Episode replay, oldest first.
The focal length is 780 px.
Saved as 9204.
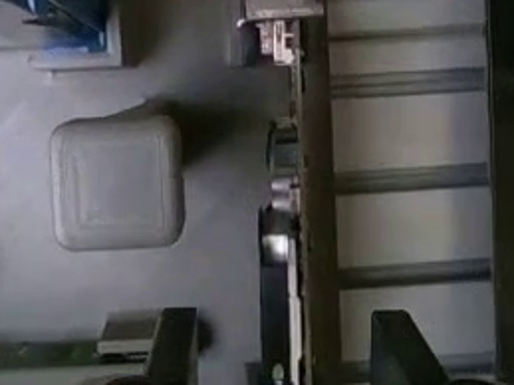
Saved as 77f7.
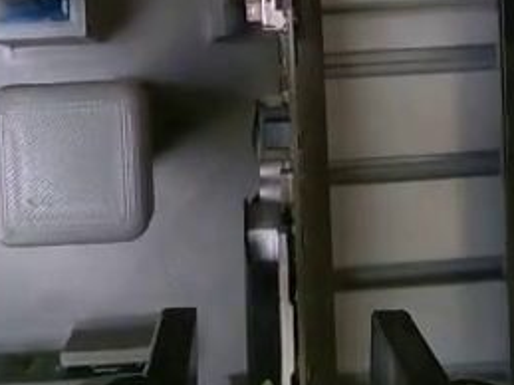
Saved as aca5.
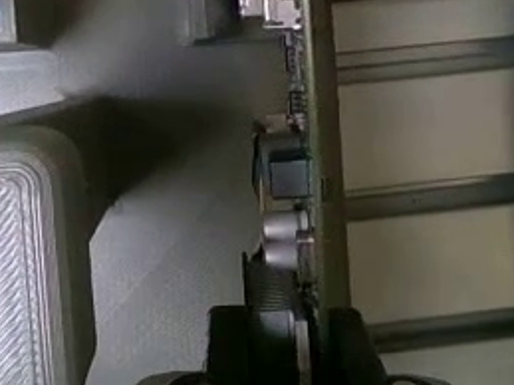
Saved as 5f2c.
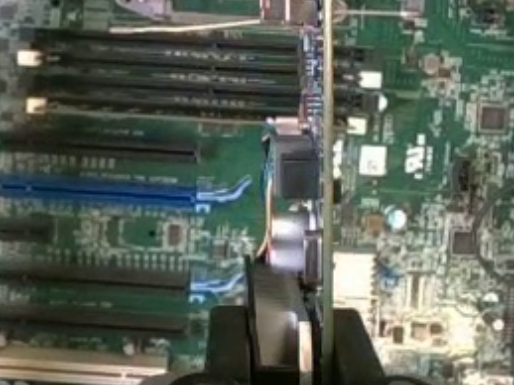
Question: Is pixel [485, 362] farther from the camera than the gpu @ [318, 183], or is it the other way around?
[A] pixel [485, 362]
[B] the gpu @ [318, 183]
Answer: [A] pixel [485, 362]

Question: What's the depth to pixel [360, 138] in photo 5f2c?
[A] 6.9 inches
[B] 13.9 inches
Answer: [B] 13.9 inches

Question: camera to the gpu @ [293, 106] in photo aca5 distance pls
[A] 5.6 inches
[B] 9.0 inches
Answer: [A] 5.6 inches

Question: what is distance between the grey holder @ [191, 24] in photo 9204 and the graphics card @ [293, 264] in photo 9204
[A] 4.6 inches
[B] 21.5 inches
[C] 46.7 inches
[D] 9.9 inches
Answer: [A] 4.6 inches

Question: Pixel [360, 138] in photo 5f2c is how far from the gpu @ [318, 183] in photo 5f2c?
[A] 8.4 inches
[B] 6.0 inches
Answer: [A] 8.4 inches

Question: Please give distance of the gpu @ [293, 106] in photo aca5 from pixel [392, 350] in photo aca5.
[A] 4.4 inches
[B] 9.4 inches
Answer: [A] 4.4 inches

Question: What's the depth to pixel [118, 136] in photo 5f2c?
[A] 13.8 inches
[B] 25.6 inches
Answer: [A] 13.8 inches

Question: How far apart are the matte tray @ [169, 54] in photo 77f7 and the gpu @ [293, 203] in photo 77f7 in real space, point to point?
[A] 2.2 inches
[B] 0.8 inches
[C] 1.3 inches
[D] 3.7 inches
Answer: [D] 3.7 inches

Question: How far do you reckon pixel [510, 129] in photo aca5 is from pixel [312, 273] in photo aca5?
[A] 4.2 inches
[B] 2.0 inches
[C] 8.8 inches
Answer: [A] 4.2 inches

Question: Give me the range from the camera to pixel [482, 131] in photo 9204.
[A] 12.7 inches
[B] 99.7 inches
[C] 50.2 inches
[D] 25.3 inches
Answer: [A] 12.7 inches

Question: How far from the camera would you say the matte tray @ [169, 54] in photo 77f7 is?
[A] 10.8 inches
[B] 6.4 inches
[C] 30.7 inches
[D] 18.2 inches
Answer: [A] 10.8 inches

